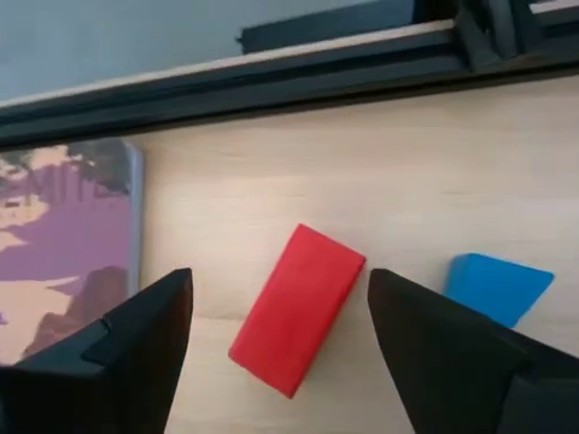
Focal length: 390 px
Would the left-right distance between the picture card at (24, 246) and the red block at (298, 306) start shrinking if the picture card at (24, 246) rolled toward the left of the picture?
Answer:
No
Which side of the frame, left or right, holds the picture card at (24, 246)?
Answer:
Left
